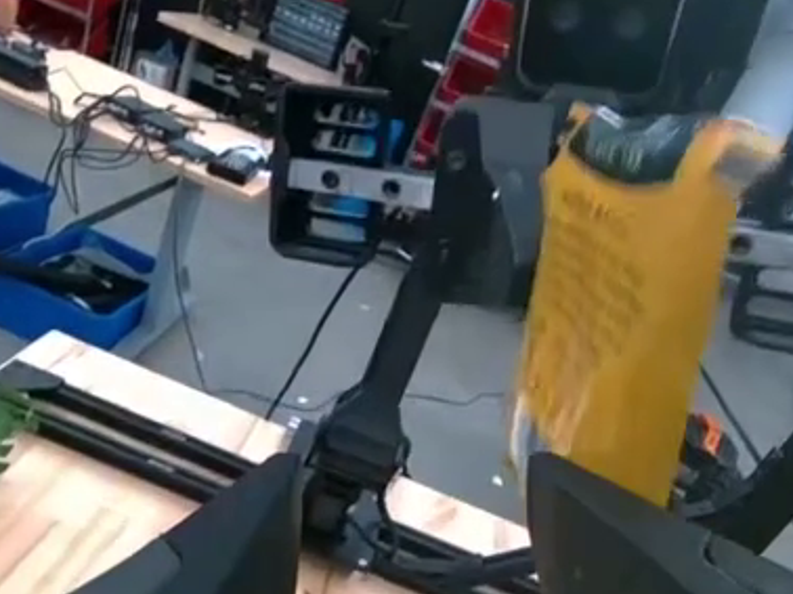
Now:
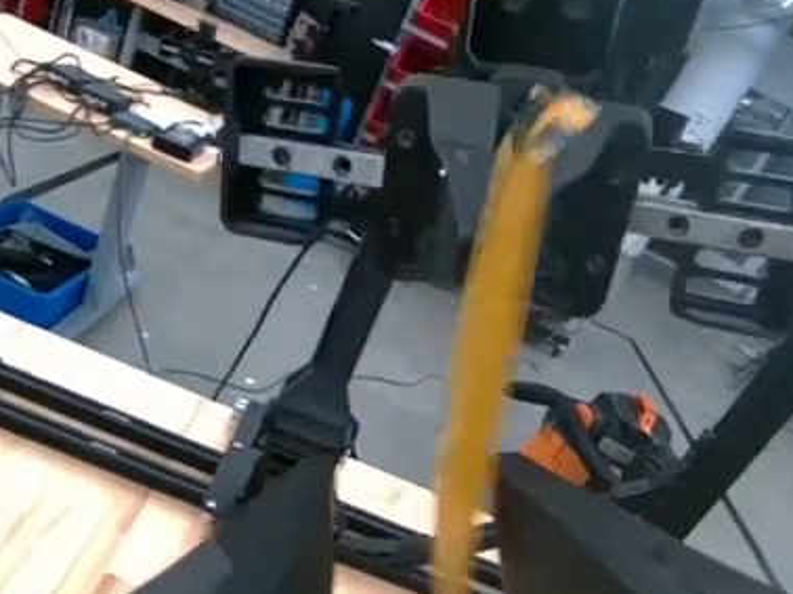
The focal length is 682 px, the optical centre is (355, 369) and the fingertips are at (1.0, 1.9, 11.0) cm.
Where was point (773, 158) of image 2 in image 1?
out of view
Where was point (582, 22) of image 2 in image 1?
[635, 39]
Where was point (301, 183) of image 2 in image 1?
[350, 206]
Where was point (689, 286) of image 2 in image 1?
[751, 307]
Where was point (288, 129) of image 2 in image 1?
[337, 152]
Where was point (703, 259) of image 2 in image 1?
[767, 279]
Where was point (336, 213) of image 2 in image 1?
[386, 235]
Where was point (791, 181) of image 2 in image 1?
out of view
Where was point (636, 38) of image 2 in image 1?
[693, 54]
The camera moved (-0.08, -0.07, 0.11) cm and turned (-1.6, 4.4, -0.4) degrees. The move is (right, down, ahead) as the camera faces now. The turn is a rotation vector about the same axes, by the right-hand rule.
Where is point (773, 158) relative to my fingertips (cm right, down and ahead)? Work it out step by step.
In image 1: out of view, so can't triangulate
Estimated depth: about 19.3 cm
Right of the camera: about 12.0 cm
Down from the camera: about -6.0 cm
From the fingertips = (right, down, depth) - fingertips = (12.0, -6.0, 19.3) - (1.0, 1.9, 11.0) = (11.0, -7.9, 8.3) cm
Between the fingers? no
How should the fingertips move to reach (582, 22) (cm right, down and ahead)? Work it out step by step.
In image 1: (635, 39)
Lens distortion: small
Corrected for the turn = (635, 39) rotated by (1.6, -4.4, 0.4) degrees = (581, 27)
Disparity in y = 27 - 22 = 5 px, too small to triangulate
Estimated depth: about 20.4 cm
Right of the camera = (x - centre x) * depth / focal length = (582 - 355) * 20.4 / 682 = 6.8 cm
Down from the camera = (y - centre y) * depth / focal length = (22 - 369) * 20.4 / 682 = -10.4 cm
From the fingertips = (right, down, depth) - fingertips = (6.8, -10.4, 20.4) - (1.0, 1.9, 11.0) = (5.8, -12.3, 9.4) cm
Between the fingers? no
